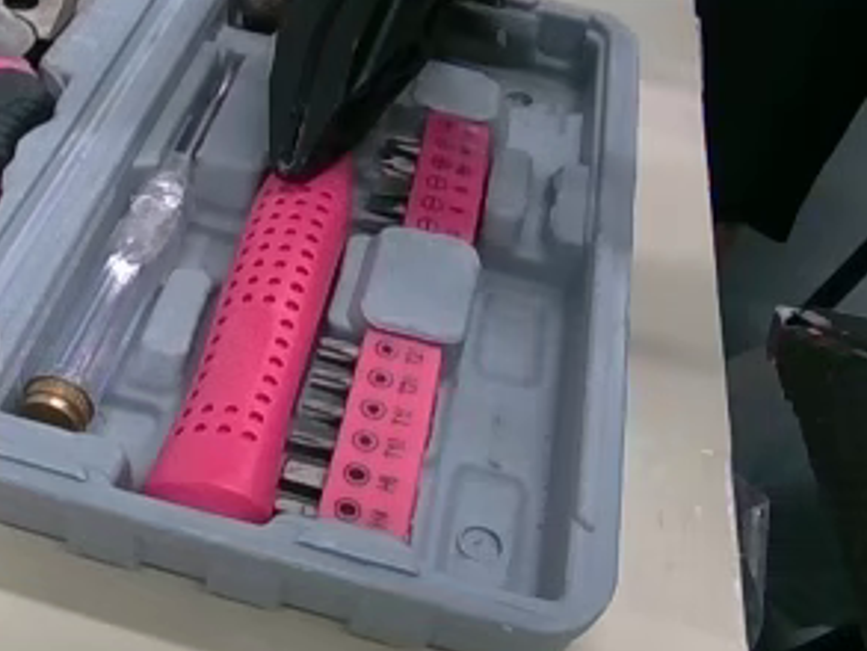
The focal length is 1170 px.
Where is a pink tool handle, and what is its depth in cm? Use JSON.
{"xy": [217, 466], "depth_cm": 20.4}
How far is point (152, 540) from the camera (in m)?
0.20
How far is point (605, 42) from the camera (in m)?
0.33
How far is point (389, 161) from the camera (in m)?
0.28
